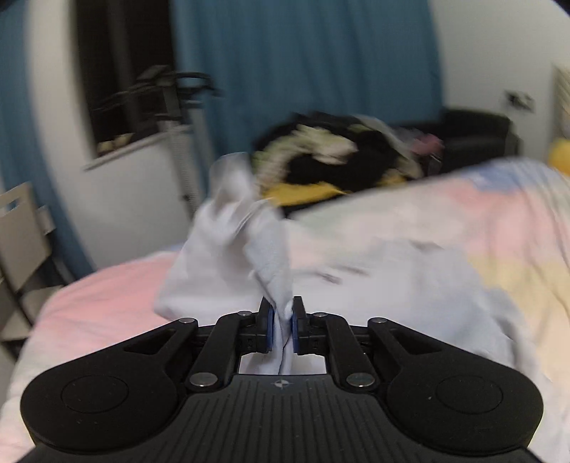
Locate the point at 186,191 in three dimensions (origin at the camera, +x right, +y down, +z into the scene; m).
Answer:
(-0.444, -0.221, 1.185)

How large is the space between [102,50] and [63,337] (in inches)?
65.48

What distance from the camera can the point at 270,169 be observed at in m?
1.15

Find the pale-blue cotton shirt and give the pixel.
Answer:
(228,256)

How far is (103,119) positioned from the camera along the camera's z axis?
1247 mm

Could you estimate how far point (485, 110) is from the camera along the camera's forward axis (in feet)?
3.80

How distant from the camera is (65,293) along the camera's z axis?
1.312 feet

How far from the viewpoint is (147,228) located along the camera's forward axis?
1463mm

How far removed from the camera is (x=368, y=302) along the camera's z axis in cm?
31.9

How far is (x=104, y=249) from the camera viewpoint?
1448 mm

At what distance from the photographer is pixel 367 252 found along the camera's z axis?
40.7 cm

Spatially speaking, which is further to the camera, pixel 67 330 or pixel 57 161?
pixel 57 161

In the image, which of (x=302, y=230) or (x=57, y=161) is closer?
(x=302, y=230)

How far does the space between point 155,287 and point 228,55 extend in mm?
1268

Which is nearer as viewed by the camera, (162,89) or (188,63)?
(162,89)

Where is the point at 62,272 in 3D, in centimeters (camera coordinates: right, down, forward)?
(-136.1, 21.2, 124.0)

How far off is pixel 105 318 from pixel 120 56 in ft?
5.09

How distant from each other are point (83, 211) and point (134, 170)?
0.45 meters
